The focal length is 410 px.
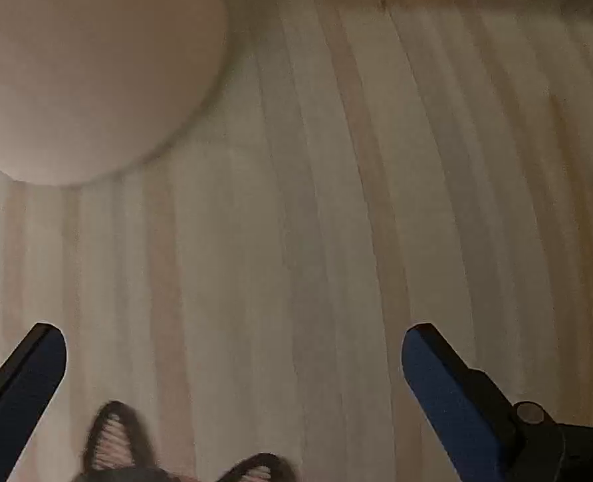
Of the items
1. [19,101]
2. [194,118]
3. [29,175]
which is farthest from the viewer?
[194,118]

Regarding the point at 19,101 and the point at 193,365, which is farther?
the point at 193,365

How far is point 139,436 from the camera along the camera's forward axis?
0.149 metres

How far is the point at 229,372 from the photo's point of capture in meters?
0.156

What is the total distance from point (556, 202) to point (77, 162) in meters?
0.224

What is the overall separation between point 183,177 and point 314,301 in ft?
0.251

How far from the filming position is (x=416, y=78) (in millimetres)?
185

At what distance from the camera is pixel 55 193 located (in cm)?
16.7

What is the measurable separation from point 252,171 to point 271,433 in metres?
0.110

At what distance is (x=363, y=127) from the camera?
0.178 meters

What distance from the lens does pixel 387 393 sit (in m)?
0.157

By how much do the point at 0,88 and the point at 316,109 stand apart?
0.132m

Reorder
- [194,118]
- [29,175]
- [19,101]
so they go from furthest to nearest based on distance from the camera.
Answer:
[194,118] → [29,175] → [19,101]

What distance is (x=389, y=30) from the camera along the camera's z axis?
18.9 cm

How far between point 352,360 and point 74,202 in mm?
140

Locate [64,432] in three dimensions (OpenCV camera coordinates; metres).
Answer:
(-0.099, 0.089, 0.146)

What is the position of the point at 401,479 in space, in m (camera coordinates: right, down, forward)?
(0.048, 0.102, 0.150)

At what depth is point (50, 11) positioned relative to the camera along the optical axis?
8.8 cm

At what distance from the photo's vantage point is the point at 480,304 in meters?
0.165

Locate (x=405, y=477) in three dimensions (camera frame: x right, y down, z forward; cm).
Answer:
(5.0, 10.1, 15.0)

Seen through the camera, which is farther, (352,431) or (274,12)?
(274,12)

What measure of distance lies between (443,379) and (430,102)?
0.139 meters

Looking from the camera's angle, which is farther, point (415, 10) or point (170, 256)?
point (415, 10)
